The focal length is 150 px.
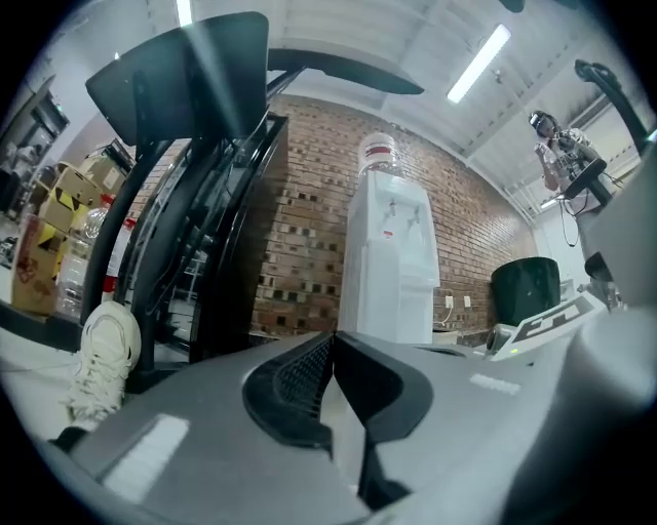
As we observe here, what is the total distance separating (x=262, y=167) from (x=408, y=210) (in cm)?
56.1

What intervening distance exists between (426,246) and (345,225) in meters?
0.489

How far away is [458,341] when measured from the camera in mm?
861

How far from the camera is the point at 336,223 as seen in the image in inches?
35.04

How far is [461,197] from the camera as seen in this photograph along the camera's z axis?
4.372 feet

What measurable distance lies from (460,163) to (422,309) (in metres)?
2.499

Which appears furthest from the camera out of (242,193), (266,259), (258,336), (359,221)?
(266,259)

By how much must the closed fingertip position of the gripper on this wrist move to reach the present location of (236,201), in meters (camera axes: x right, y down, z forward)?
(-0.261, -0.216, 0.260)

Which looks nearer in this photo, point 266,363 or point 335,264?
point 266,363

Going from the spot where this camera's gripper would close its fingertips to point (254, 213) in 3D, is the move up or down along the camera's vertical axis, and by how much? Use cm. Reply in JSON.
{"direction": "up", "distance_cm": 21.2}

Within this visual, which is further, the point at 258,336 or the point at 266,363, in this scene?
the point at 258,336

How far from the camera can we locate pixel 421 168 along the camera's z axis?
4.133 feet

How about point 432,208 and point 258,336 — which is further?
point 432,208

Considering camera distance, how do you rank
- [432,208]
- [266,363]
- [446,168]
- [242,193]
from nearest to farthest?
[266,363] < [242,193] < [432,208] < [446,168]

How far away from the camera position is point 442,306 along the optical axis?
917 mm

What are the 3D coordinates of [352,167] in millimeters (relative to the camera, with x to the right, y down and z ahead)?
(171, -694, 1039)

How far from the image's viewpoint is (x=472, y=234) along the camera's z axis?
1216 millimetres

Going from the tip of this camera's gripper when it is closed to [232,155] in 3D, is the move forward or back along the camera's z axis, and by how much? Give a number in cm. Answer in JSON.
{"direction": "forward", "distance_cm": 15.9}

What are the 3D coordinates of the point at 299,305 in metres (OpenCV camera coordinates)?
(-0.148, 0.216, 0.731)

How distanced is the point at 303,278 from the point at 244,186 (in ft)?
1.641

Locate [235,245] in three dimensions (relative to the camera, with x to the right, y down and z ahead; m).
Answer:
(-0.257, -0.042, 0.385)

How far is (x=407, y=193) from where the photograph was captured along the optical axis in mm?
542

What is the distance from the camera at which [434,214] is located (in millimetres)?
1122

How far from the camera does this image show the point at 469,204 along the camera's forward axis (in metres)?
1.350

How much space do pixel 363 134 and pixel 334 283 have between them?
1400 millimetres

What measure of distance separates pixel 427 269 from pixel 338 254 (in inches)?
18.65

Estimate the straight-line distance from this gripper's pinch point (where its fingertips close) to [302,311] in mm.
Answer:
662
